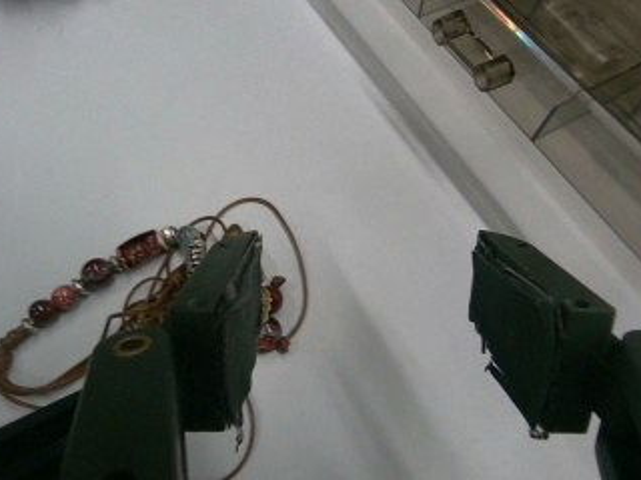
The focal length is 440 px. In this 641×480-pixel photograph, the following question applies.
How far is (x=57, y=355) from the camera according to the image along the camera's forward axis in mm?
139

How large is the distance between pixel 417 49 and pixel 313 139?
7.9cm

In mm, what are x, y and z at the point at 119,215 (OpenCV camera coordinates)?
(-74, -9, 162)

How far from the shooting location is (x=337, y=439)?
0.133 metres

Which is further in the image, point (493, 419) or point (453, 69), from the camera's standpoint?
point (453, 69)

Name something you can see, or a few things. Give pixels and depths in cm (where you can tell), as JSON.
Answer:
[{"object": "brown cord", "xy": [5, 359]}, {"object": "small handle", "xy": [493, 73], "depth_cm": 14.5}]

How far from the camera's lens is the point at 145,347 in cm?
6.8

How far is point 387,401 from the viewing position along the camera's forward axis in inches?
5.49

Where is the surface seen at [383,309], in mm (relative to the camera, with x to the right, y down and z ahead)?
(22, 24, 153)

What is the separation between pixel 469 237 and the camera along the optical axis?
169 millimetres

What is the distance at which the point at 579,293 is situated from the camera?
71 millimetres

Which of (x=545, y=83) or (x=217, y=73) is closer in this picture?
(x=545, y=83)

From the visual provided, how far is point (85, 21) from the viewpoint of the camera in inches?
8.07

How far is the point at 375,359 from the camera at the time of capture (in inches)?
5.72

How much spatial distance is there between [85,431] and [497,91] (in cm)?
16.0

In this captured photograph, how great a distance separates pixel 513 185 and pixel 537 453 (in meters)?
0.103

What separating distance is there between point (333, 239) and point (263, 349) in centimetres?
4.8

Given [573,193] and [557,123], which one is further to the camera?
[573,193]
